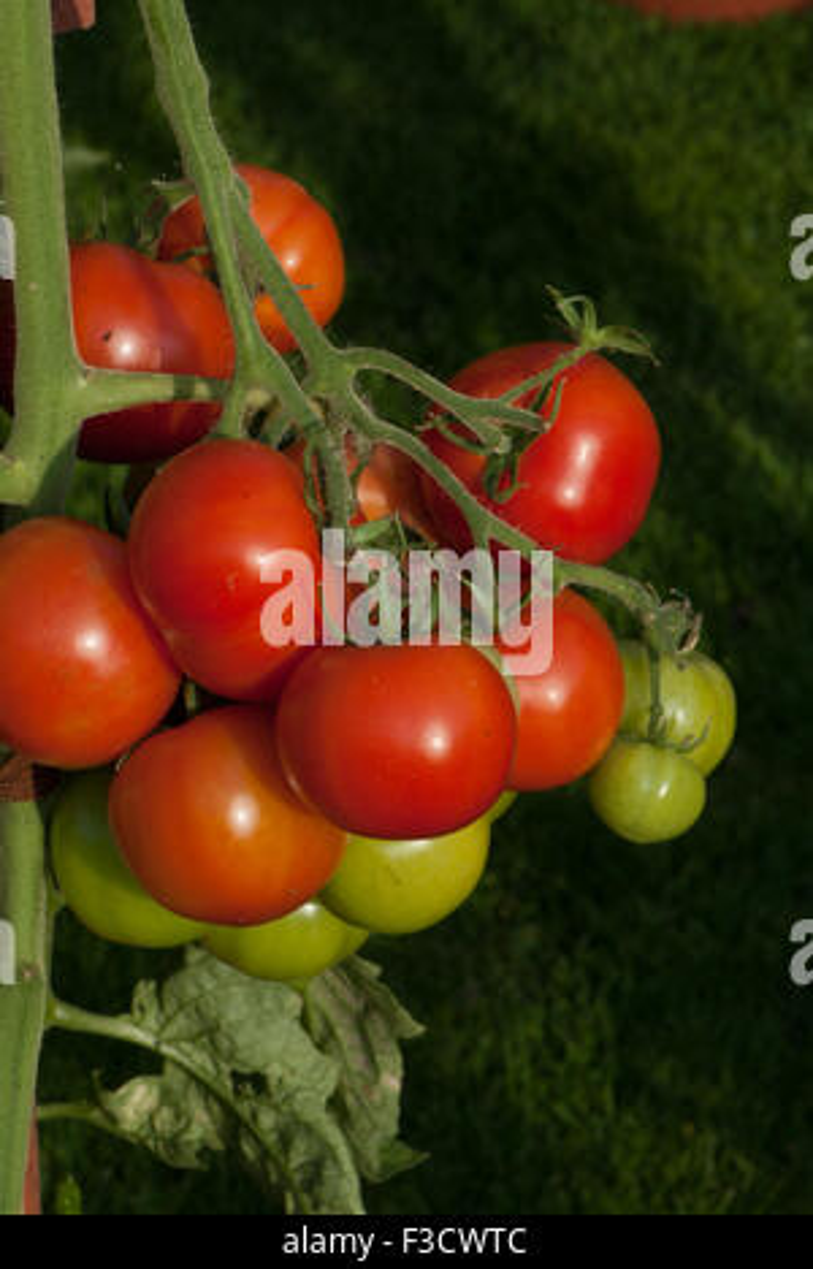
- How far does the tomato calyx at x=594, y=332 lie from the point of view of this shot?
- 67.3 centimeters.
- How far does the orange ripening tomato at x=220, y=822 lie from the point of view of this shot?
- 65.1 centimeters.
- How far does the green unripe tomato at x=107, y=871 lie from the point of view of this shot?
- 70.6 centimeters.
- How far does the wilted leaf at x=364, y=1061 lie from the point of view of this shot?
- 82.6 centimeters.
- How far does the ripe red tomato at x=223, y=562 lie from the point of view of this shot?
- 60.9 centimeters.
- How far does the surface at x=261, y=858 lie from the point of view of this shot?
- 65.4 centimeters.
